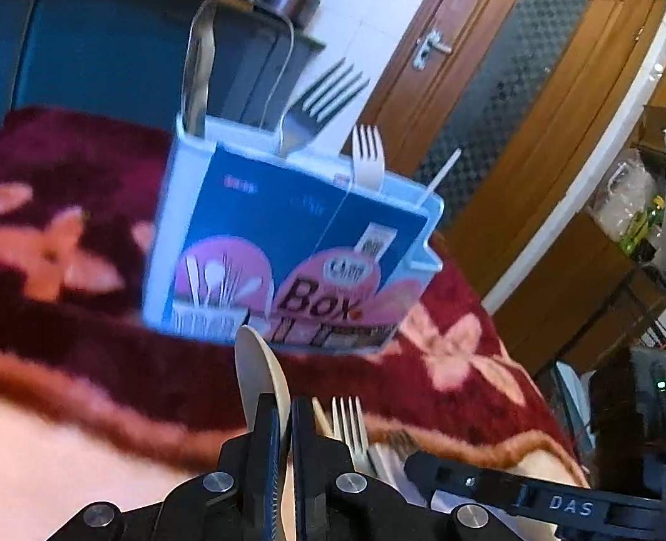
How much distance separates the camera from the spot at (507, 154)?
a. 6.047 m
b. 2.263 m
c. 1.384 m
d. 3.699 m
c. 1.384 m
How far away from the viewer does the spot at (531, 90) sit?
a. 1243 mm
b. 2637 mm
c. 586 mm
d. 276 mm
a. 1243 mm
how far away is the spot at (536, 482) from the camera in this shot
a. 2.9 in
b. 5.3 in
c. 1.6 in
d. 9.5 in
b. 5.3 in
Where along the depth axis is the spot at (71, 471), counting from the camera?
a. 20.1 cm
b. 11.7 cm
b. 11.7 cm
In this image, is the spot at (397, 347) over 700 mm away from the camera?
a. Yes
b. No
b. No
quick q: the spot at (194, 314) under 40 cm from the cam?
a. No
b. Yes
b. Yes
